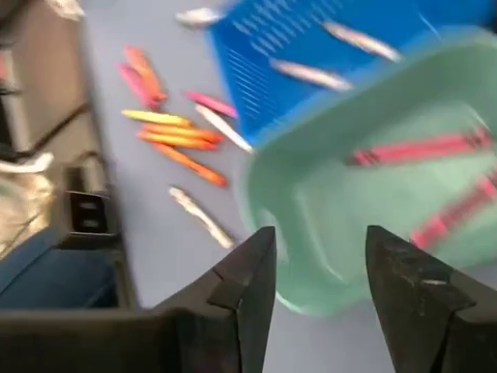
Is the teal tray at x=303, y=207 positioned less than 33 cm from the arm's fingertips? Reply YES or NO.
YES
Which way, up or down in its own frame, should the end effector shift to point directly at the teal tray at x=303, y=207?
down
